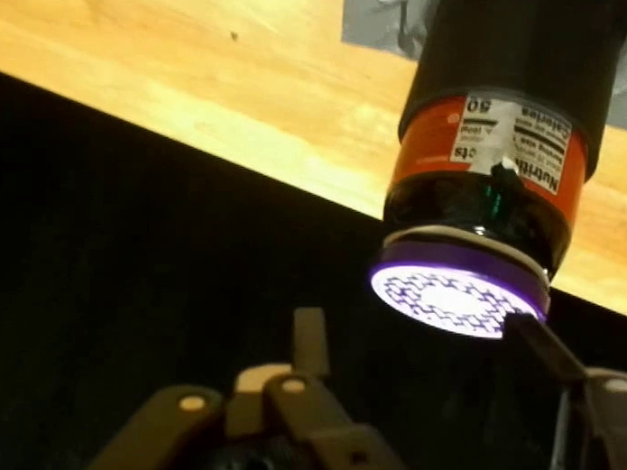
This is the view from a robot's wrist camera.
**Depth estimate for the spot at pixel (336, 259), please. (in cm)**
91.1

**From the spot at pixel (80, 427), how far is the spot at pixel (49, 450) in cm?**
4.6

**What's the distance to the spot at pixel (47, 117) from the camera position in cm?**
94.9

